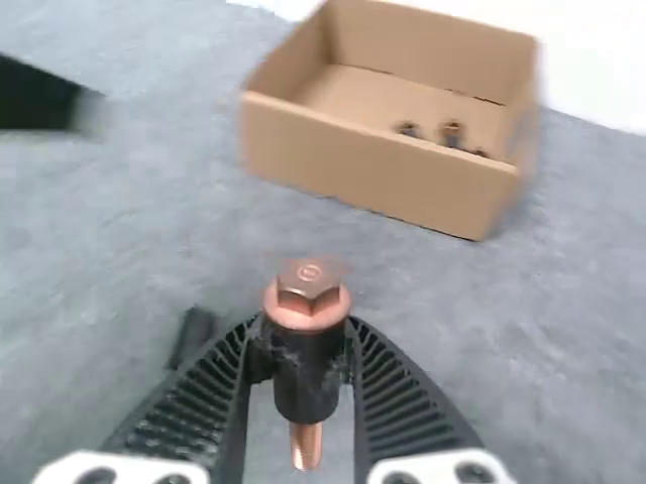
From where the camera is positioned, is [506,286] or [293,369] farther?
[506,286]

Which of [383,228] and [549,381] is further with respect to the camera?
[383,228]

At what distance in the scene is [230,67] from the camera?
1.424ft

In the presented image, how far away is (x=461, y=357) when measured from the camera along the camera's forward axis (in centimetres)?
26.5

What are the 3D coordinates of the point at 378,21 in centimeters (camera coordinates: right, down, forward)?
(5.4, -19.4, 41.5)

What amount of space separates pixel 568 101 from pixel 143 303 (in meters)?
0.413

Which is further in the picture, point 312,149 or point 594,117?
point 594,117

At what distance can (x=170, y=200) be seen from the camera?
0.323 m

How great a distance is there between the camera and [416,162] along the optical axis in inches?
11.26

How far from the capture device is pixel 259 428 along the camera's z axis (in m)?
0.233

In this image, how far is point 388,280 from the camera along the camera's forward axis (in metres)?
0.295

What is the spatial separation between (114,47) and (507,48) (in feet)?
1.177

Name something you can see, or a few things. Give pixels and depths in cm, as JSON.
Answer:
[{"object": "black sleeve", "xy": [304, 378], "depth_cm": 12.0}, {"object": "copper bolt", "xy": [305, 292], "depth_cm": 11.2}]

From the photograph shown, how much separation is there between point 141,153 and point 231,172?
0.070 meters

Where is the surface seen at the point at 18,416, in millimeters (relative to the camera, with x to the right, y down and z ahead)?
(-149, 90, 228)

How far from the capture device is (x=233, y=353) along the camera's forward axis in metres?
0.109

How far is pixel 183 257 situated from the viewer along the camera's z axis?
29.3 centimetres

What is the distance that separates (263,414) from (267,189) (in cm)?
16.2
